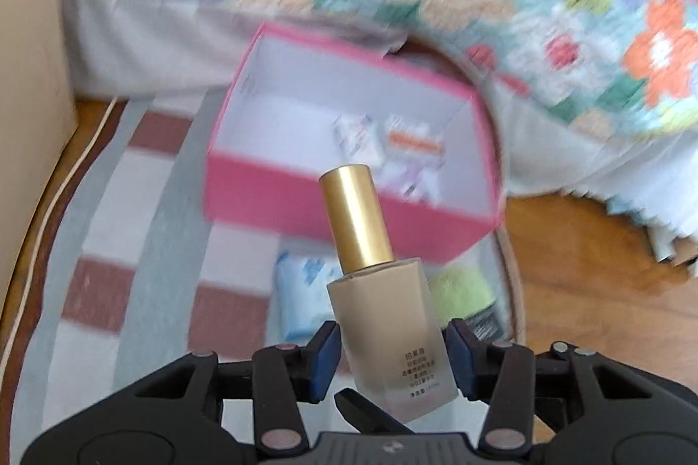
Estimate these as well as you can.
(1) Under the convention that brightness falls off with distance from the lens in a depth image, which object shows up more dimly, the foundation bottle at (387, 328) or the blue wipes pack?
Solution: the blue wipes pack
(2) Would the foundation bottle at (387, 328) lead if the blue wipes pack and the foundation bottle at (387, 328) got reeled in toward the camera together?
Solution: yes
